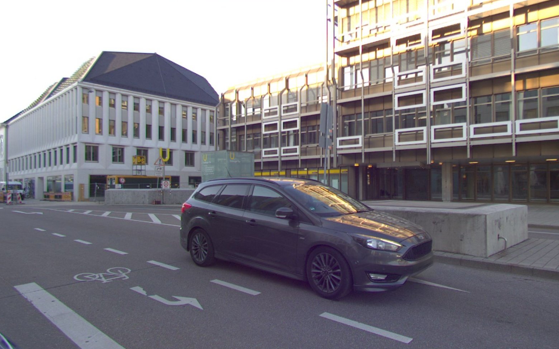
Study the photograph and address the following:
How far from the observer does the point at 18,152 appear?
6283cm

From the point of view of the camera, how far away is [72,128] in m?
43.3

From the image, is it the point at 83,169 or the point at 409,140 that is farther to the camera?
the point at 83,169

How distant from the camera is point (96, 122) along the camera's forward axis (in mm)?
43363

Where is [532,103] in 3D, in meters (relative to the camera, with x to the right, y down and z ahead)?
(18.14, -4.97, 24.78)

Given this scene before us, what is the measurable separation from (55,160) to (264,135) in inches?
1137

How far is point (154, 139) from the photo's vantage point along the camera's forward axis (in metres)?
48.0

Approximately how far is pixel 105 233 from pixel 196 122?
43629 mm

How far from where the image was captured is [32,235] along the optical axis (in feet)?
35.4

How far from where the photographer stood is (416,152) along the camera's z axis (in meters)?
25.4

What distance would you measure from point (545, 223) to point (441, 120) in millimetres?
14250

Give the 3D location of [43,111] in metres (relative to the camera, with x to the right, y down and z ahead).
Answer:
(-33.40, -8.74, 52.79)

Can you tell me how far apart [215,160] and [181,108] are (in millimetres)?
25567

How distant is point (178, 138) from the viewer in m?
50.4

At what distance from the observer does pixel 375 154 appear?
27.5 metres

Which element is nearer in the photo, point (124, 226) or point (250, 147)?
point (124, 226)

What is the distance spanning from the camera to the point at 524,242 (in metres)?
7.50

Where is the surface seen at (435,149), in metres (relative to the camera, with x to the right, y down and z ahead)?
(10.97, -1.72, 24.55)

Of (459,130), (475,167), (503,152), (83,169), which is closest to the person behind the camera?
(503,152)

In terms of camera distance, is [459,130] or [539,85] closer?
[539,85]

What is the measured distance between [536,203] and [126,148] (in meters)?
43.2

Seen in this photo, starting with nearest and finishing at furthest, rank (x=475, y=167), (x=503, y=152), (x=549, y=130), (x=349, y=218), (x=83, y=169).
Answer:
(x=349, y=218)
(x=549, y=130)
(x=503, y=152)
(x=475, y=167)
(x=83, y=169)

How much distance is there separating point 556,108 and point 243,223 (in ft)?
96.6
